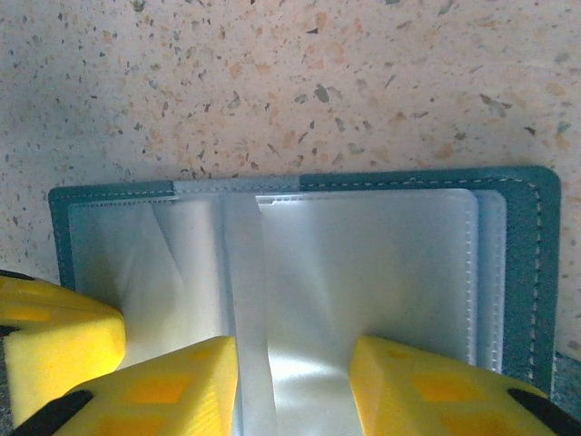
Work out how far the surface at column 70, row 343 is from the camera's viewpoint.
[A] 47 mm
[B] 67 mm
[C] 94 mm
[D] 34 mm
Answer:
[C]
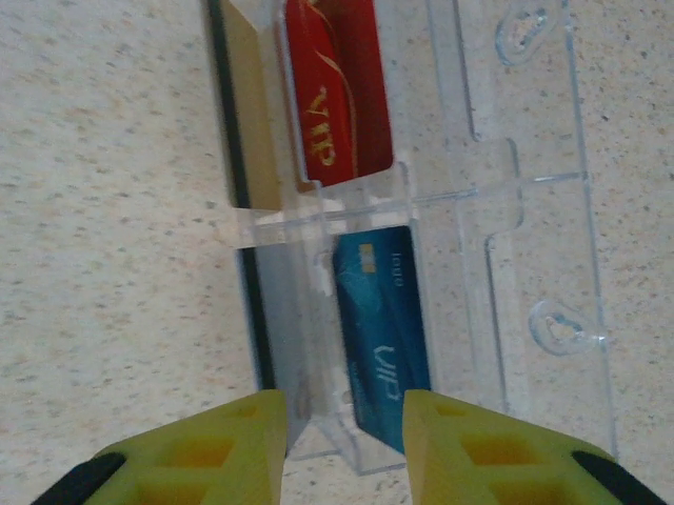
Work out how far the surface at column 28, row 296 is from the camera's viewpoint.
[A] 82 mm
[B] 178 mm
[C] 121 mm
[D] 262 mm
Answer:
[B]
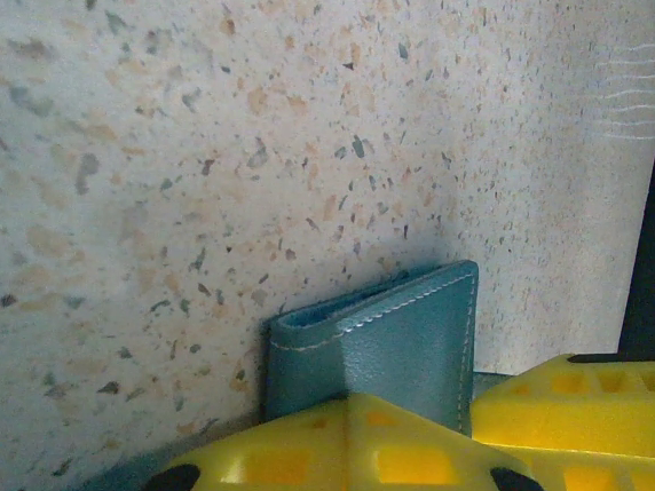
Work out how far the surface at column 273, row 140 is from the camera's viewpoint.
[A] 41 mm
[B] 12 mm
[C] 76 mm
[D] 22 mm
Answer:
[C]
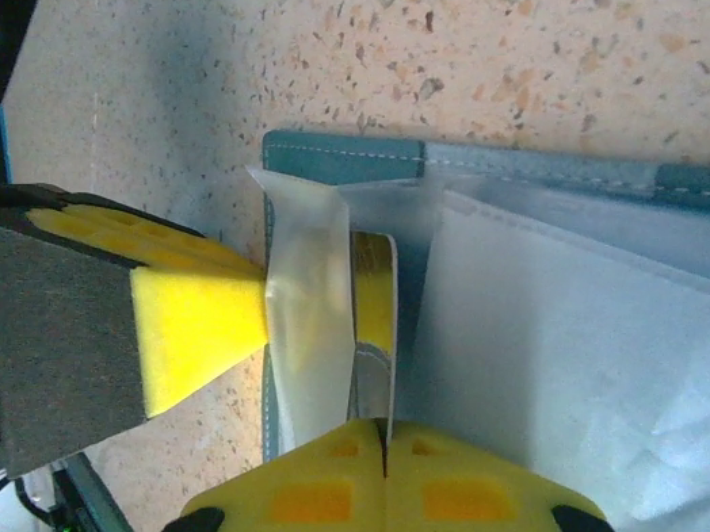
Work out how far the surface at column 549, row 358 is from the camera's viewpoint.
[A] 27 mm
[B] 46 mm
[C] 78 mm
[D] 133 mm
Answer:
[C]
